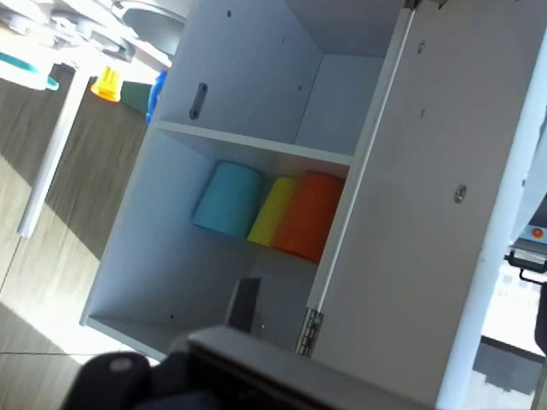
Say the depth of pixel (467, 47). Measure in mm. 349 mm.
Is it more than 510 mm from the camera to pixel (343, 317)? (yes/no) No.
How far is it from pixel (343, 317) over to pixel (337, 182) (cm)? 14.9 cm.
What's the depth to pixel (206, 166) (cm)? 61.9 cm.
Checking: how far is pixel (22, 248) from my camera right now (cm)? 257.7 cm.
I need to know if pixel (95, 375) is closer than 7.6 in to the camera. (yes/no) Yes.
